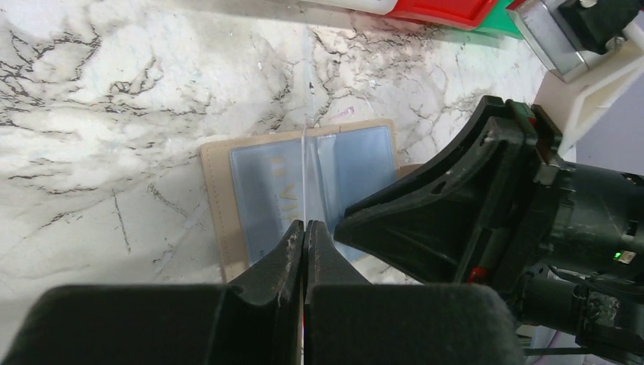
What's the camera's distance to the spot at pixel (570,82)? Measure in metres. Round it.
About 0.14 m
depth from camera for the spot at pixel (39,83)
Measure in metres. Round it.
About 0.14 m
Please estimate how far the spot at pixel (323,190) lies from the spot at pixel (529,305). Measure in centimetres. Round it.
About 36 cm
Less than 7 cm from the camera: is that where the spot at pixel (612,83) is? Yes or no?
No
